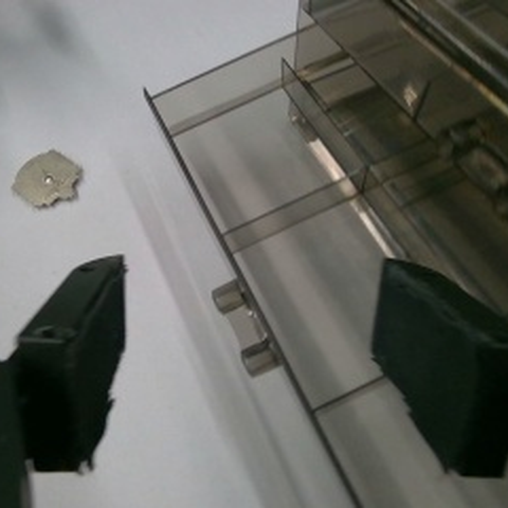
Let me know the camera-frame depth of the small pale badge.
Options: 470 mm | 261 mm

261 mm

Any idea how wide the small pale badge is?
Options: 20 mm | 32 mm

32 mm

